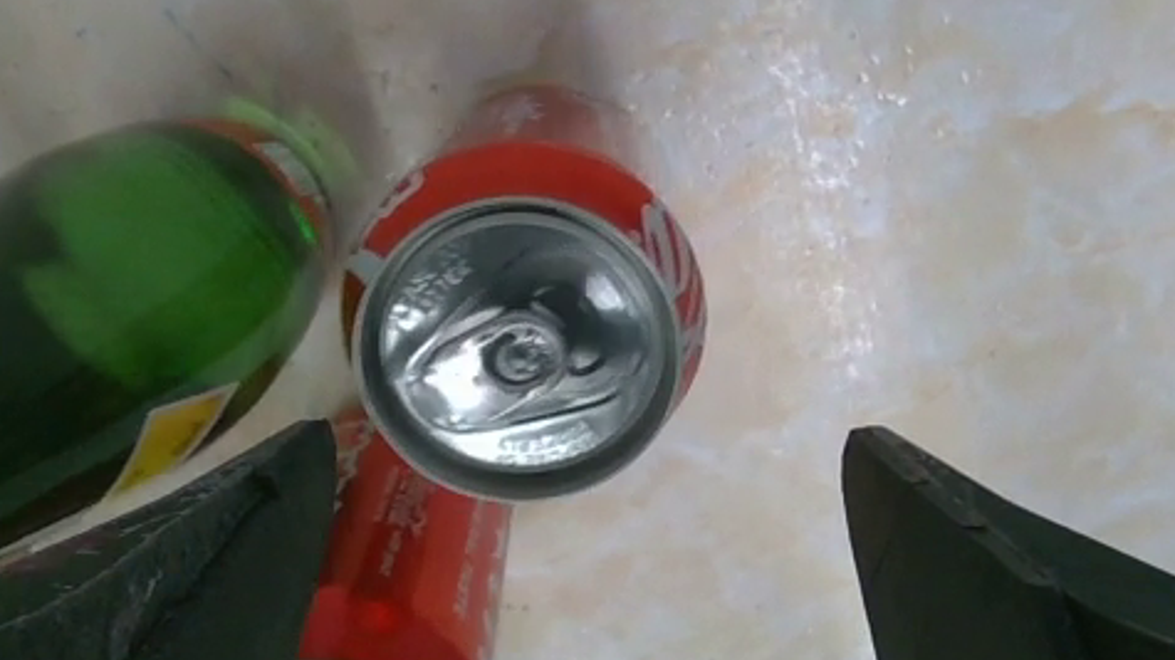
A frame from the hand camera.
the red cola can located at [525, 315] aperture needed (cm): 6.0
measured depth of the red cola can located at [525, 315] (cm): 15.7
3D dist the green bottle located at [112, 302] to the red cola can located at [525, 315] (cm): 7.1
